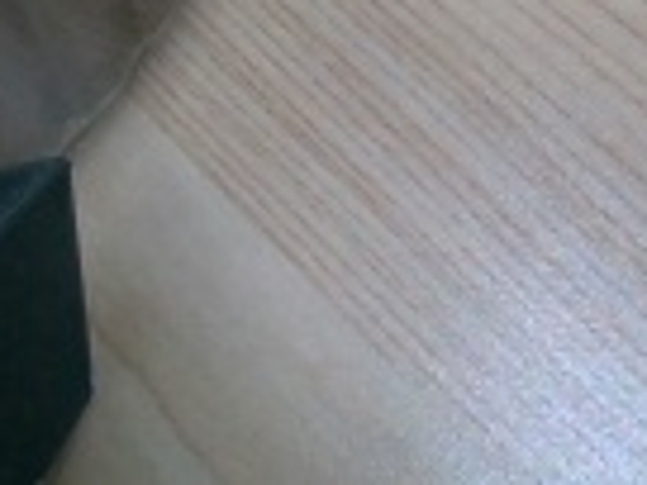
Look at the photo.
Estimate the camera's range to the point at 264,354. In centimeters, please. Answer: 10.4 centimeters, roughly.
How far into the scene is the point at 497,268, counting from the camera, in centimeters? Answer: The camera is 10.5 centimeters from the point at 497,268.
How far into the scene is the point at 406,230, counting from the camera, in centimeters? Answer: The camera is 10.8 centimeters from the point at 406,230.
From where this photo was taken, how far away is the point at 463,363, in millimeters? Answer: 102 millimeters from the camera.
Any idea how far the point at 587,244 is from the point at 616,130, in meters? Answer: About 0.014 meters apart.
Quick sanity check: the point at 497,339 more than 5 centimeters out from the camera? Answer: yes
